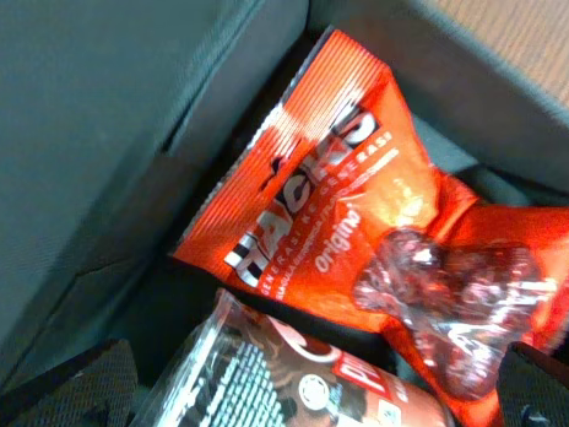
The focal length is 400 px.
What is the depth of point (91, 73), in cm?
10.7
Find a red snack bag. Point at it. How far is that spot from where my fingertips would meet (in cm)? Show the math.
Where the fingertips would meet: at (308, 361), depth ≈ 9.5 cm
Red snack bag: at (339, 228), depth ≈ 14.5 cm
Forward = object depth - fingertip depth = 14.5 - 9.5 = 5.0 cm
Right of the fingertips ≈ 1.1 cm
Down from the fingertips ≈ -3.1 cm
Total distance = sqrt(forward^2 + right^2 + down^2) = sqrt(5.0^2 + 1.1^2 + (-3.1)^2) = 6.0 cm
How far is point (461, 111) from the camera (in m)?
0.153
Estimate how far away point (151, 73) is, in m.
0.108
